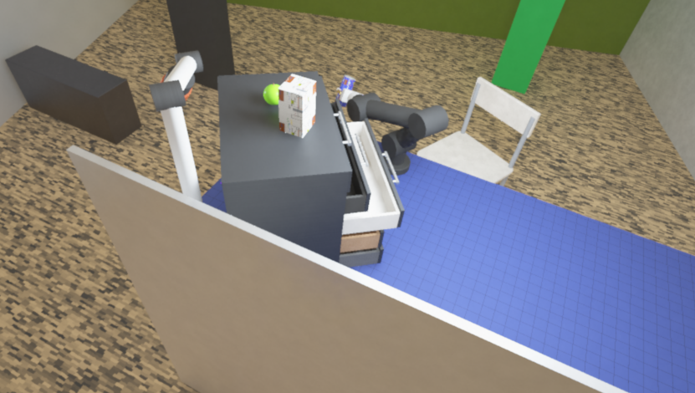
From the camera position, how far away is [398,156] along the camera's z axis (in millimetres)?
1760

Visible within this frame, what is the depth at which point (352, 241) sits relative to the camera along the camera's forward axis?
1367 millimetres

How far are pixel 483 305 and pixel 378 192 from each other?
1.616 ft

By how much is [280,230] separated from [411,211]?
0.613m

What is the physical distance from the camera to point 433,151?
2674 mm

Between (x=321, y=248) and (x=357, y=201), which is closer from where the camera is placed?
(x=357, y=201)

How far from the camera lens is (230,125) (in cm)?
121.3

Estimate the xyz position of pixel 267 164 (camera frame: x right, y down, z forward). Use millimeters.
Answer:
(-202, -81, 1118)

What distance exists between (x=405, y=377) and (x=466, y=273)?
0.551 m

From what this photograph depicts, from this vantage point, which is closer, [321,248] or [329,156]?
[329,156]

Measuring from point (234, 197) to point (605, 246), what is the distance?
134.6cm

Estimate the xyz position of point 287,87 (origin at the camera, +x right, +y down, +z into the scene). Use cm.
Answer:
(-15.2, -27.5, 112.2)

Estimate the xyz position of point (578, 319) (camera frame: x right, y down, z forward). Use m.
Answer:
(0.732, 0.391, 1.412)

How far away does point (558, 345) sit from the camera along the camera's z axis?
1.345 meters

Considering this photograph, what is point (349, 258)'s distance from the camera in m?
1.432

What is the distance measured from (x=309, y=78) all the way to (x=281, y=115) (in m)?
0.286

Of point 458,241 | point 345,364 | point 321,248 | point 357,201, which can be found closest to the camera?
point 345,364

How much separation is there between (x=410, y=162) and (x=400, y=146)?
0.454ft

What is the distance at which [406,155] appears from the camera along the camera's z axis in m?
1.843

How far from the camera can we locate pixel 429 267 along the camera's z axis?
1.504 m

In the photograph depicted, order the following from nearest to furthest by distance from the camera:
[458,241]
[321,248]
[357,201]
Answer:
[357,201]
[321,248]
[458,241]

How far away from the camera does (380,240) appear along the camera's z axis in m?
1.391

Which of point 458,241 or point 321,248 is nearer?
point 321,248
